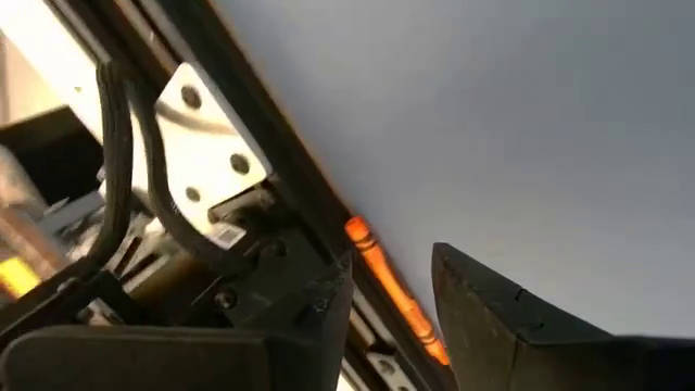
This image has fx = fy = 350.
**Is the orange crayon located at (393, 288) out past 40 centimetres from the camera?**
No

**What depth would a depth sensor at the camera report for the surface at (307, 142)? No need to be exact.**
14 centimetres

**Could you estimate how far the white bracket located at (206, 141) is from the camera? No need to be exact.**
13 centimetres

